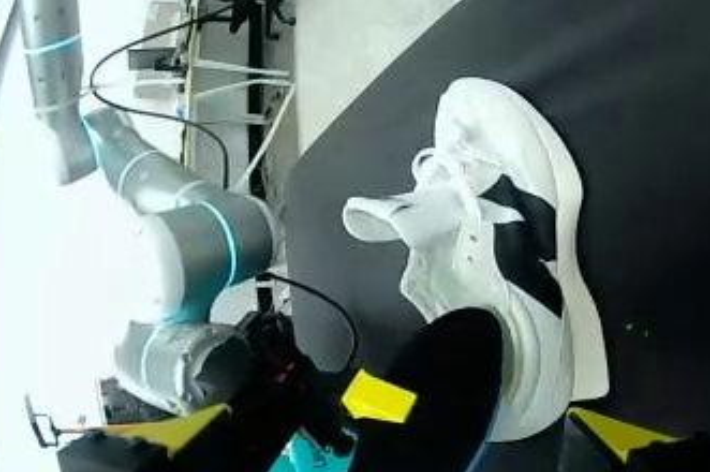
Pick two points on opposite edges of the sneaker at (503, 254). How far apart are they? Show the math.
Physical span ≈ 14.5 cm
Edge pixels: (421, 313), (579, 202)
Apparent span = √((579 - 421)² + (313 - 202)²) = 193 px
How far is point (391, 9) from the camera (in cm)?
191.9
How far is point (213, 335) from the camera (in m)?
0.370
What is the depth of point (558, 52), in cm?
32.9
